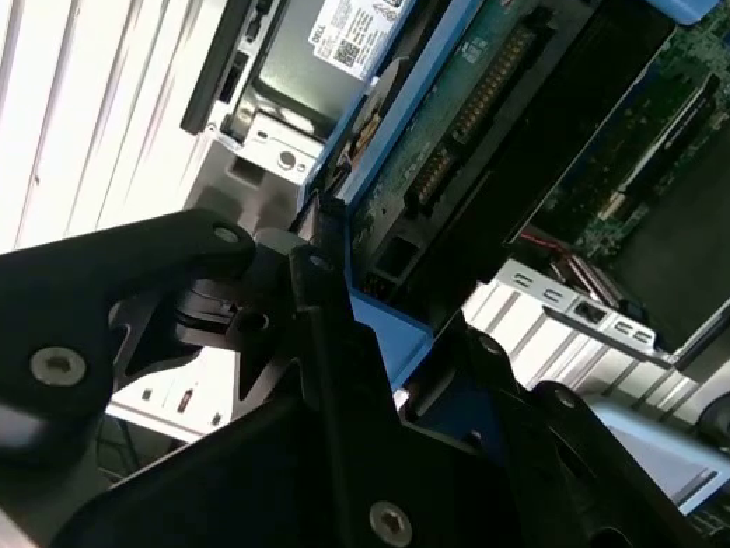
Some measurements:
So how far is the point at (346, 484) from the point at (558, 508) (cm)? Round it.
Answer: About 4 centimetres, straight-line.
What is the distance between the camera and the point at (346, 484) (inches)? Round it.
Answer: Estimated at 3 inches.
